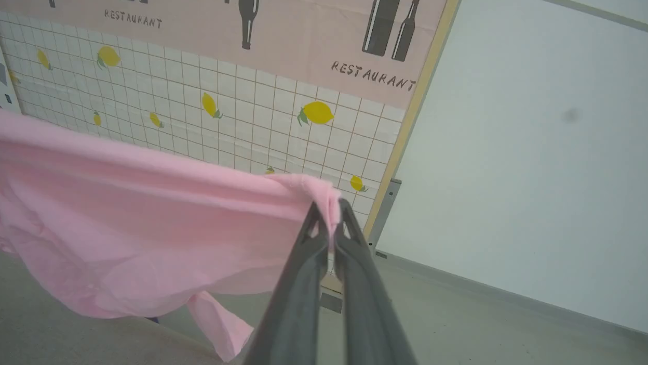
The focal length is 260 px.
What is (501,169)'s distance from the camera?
72.2 centimetres

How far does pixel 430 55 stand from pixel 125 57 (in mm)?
746

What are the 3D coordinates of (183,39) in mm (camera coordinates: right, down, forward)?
(-329, -336, 588)

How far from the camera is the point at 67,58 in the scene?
27.40 inches

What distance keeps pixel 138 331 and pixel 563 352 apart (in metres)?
1.185

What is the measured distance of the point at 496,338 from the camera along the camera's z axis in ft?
2.645

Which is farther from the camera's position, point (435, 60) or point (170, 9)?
point (170, 9)

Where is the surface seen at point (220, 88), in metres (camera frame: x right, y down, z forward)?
(-0.252, -0.230, 0.623)

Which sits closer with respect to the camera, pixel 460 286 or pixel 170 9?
pixel 170 9

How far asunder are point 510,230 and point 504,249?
78 mm

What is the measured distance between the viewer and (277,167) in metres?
0.682

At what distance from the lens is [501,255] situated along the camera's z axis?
0.845 metres

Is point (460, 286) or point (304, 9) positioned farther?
point (460, 286)

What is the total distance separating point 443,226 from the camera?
33.43 inches

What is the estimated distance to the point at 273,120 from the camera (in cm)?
62.7

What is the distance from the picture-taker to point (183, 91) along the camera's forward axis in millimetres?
651

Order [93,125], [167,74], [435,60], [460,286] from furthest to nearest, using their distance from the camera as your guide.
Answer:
[460,286] > [93,125] > [167,74] > [435,60]

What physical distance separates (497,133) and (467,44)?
0.803 feet

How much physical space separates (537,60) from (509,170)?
288 millimetres

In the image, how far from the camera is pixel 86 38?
650mm

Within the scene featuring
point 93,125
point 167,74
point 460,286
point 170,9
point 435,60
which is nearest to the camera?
point 435,60

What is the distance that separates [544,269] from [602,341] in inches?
14.87

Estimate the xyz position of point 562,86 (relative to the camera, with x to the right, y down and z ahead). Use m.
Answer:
(0.574, -0.231, 0.598)
